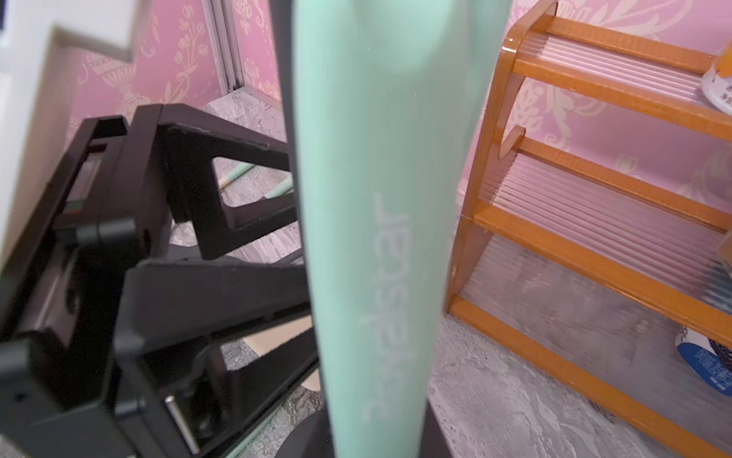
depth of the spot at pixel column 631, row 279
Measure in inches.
Around 12.2 in.
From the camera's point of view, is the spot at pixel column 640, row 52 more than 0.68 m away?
No.
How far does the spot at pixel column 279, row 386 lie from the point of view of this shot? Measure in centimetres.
12.8 cm.
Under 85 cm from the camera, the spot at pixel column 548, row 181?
Yes.
